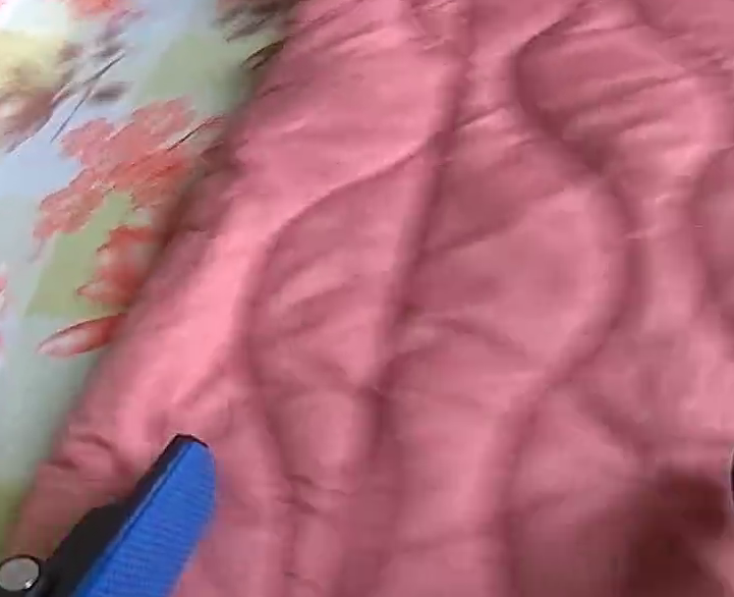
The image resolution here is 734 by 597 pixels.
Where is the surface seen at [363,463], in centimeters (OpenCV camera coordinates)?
(-0.1, 3.3, 12.3)

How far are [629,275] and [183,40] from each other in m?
0.251

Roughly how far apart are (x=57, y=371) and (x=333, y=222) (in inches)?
3.74

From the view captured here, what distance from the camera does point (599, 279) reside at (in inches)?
5.74

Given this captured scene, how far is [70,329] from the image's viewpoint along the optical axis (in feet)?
0.595

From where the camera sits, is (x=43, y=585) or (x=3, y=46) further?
(x=3, y=46)

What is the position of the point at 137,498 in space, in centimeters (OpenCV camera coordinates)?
(-3.8, 3.2, 9.3)

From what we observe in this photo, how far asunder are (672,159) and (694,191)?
1.5cm

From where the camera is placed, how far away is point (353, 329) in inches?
5.66

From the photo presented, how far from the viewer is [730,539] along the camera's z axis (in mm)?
101

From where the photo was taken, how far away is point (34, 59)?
0.286 meters

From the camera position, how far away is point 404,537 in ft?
0.365

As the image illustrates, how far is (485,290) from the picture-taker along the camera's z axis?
0.481ft

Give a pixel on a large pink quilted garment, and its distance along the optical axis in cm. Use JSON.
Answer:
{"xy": [630, 257], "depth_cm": 14.9}

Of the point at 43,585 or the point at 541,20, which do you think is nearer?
the point at 43,585

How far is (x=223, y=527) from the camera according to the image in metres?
0.114

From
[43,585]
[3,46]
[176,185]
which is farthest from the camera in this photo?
[3,46]

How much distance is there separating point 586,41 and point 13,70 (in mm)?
280
